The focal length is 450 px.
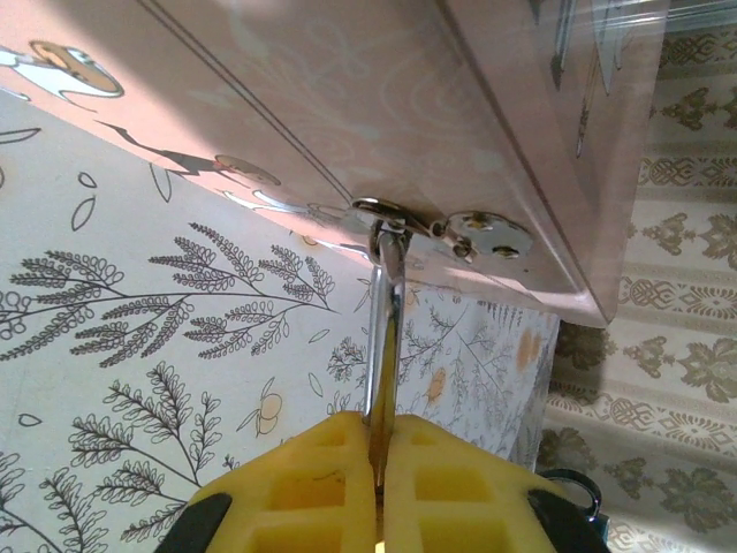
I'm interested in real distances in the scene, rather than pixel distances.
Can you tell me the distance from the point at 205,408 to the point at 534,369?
38.5 centimetres

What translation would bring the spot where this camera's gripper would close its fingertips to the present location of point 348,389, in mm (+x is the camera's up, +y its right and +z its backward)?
(-12, -12, -89)

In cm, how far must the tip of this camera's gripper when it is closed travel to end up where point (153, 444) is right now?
6.2

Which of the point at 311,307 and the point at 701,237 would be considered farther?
the point at 701,237

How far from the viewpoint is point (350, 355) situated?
181 mm

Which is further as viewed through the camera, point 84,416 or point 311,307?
point 311,307

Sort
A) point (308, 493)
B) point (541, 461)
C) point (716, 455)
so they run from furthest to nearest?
point (541, 461) > point (716, 455) > point (308, 493)

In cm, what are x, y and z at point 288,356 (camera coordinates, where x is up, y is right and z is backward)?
(-2.7, -2.8, -15.1)

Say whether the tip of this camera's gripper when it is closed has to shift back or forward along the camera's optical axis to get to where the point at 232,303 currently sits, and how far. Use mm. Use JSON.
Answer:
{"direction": "forward", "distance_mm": 35}

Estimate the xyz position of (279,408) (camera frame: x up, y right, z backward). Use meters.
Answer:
(-0.044, -0.031, -0.151)

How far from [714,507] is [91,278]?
2.004 ft

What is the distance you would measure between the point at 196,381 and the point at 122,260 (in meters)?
0.040

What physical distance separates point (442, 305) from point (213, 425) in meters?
0.147

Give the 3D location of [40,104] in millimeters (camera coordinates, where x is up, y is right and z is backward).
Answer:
(32, -61, -82)

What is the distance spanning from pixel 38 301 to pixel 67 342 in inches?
0.42

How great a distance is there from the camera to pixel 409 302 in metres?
0.215

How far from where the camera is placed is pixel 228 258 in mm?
125

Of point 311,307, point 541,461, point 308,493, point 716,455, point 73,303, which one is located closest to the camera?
point 308,493

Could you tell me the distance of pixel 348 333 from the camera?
0.178 metres

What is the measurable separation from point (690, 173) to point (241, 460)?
0.566 meters

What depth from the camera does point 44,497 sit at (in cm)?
9.5

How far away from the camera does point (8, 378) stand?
0.087 meters

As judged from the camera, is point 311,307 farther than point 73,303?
Yes

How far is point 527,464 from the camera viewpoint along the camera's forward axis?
482mm

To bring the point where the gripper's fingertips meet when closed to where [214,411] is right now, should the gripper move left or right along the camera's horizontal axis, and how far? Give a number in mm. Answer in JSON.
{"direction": "left", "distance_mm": 47}

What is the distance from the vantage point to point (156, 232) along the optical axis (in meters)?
0.107

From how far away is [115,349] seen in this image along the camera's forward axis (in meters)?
0.103
